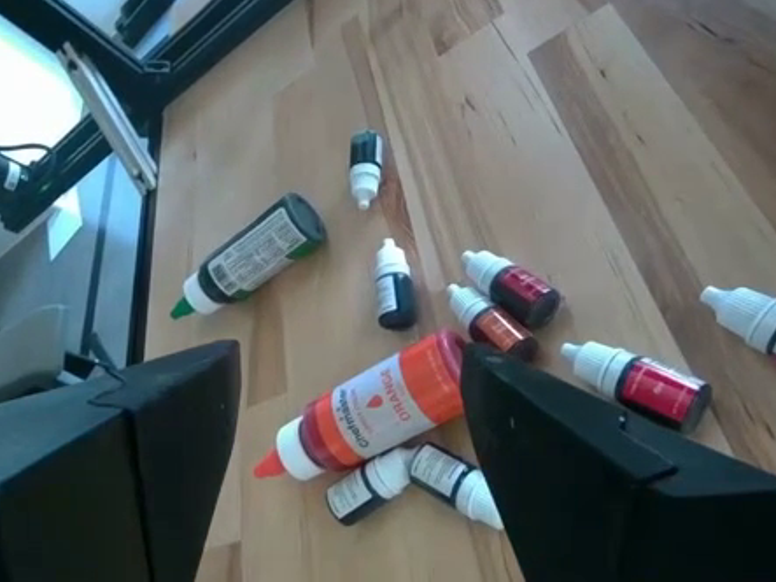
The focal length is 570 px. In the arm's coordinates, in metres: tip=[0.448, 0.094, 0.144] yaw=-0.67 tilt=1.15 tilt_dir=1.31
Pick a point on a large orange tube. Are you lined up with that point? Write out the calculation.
Large orange tube: at (372, 402)
Going straight down, the gripper lands at: (609, 502)
Gap right in the picture ~ -0.071 m
Gap up in the picture ~ 0.045 m
Picture right, in the arm's axes = (cos(yaw), sin(yaw)) = (cos(-0.67), sin(-0.67)) = (0.784, -0.621)
Picture up, in the arm's axes = (-sin(yaw), cos(yaw)) = (0.621, 0.784)
Move = gap right * picture right + gap up * picture up = -0.071 * (0.784, -0.621) + 0.045 * (0.621, 0.784) = (-0.028, 0.079) m
New position = tip + move = (0.448, 0.094) + (-0.028, 0.079) = (0.420, 0.173) m
Distance to move = sqrt((-0.028)**2 + 0.079**2) = 0.084 m
Lined up (within 0.02 m)? 0.084 >= 0.02, so no
